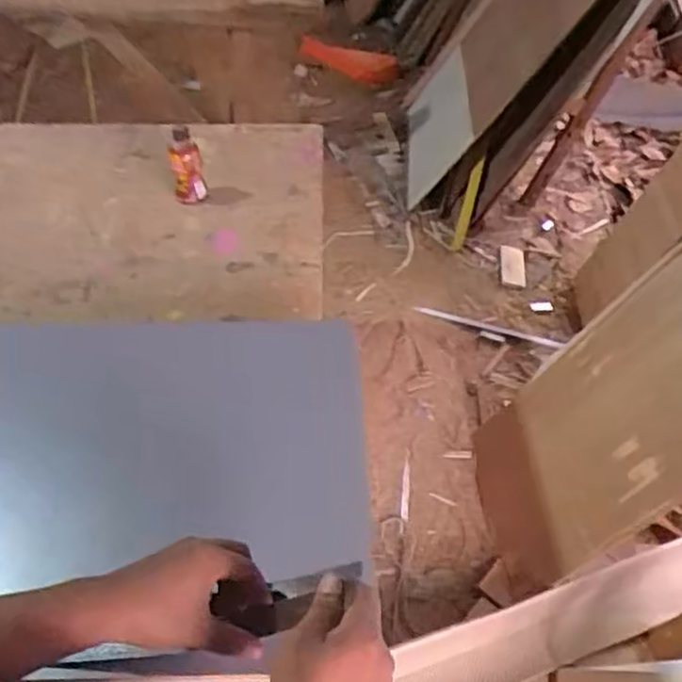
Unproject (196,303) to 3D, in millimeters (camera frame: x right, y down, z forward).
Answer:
(-250, -64, 1180)

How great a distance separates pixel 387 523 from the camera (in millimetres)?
1789

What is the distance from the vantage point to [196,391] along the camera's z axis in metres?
1.127

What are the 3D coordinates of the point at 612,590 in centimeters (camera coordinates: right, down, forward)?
(62.7, 57.5, 157.6)

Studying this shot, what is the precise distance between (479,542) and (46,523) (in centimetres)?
104.1

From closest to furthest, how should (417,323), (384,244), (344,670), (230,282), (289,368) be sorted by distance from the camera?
(344,670)
(289,368)
(230,282)
(417,323)
(384,244)

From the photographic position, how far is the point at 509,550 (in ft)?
5.434

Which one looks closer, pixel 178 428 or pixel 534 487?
pixel 178 428

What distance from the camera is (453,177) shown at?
2835 mm

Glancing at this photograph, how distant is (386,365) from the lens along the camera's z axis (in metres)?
2.191

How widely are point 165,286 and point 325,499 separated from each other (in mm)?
471

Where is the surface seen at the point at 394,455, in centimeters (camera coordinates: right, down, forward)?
(15.2, 32.7, 195.0)

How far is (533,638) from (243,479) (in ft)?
2.570

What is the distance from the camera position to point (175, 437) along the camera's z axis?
1.152 metres

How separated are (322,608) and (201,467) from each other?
26.18 inches

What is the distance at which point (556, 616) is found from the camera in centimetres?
151.1

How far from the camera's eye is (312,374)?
1085 mm

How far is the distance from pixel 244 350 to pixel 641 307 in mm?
1072

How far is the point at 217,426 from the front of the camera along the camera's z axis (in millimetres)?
1142

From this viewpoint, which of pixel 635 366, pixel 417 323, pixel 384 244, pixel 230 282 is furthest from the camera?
pixel 384 244

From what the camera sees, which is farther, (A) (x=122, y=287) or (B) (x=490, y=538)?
(B) (x=490, y=538)

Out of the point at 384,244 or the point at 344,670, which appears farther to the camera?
the point at 384,244

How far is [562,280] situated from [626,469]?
1250 mm
